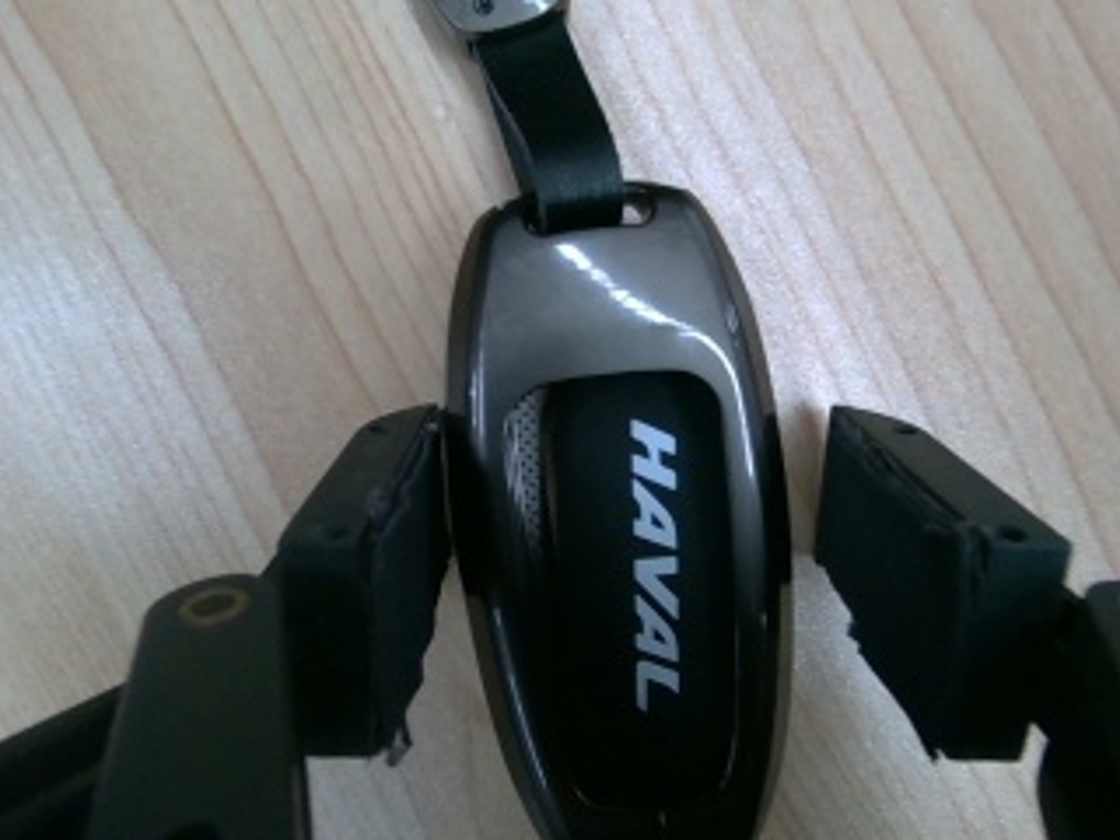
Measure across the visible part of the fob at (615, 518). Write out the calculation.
Physical size ≈ 3.8 cm
Opposite edges: (457, 534), (784, 501)
Size in pixels = sqrt((784 - 457)^2 + (534 - 501)^2) = 329 px
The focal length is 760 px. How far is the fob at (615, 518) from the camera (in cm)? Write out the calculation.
Depth = focal length * physical size / size in pixels = 760 * 3.8 / 329 = 8.8 cm
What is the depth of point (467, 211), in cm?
10.7
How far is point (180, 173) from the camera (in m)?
0.107
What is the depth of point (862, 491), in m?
0.081
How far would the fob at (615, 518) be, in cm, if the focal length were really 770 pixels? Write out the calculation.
Depth = focal length * physical size / size in pixels = 770 * 3.8 / 329 = 8.9 cm
